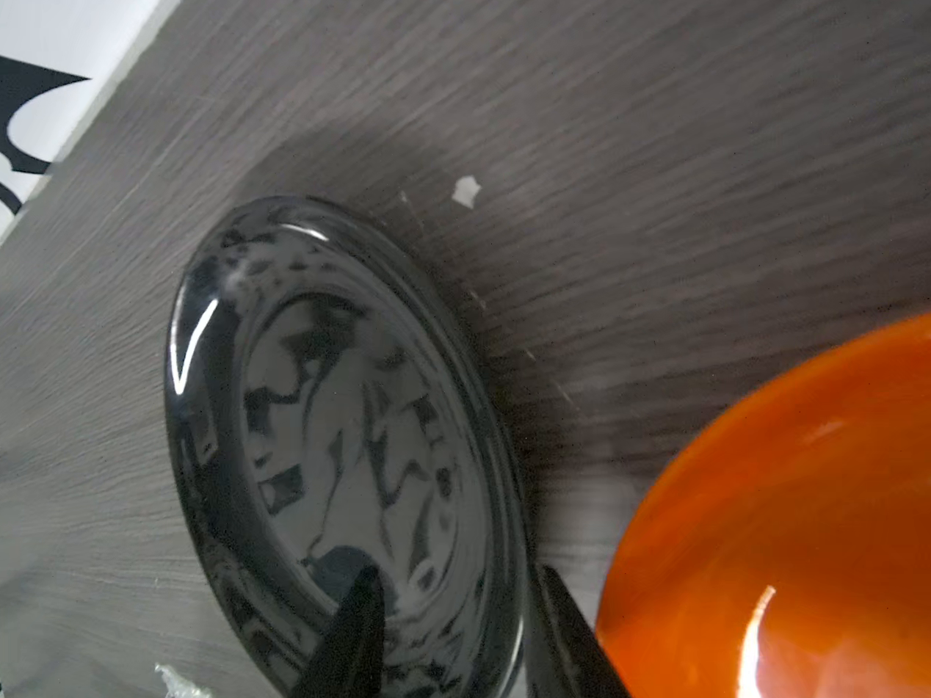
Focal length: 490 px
up or down in the picture so the gripper points at the orange plate near [908, 555] Move the hand up.
How much further along its pointing direction must the tool tip go to reach the level of the black plate near [345, 464]? The black plate near [345, 464]: 4.9 centimetres.
Estimate how far from the lens the orange plate near [908, 555] is. 7.3 centimetres, roughly.
Should the hand be moved left or right to match up with the orange plate near [908, 555]? Confirmed: right.
Sideways, where's the black plate near [345, 464] compared to the fingertips? Maybe 3.9 centimetres left.
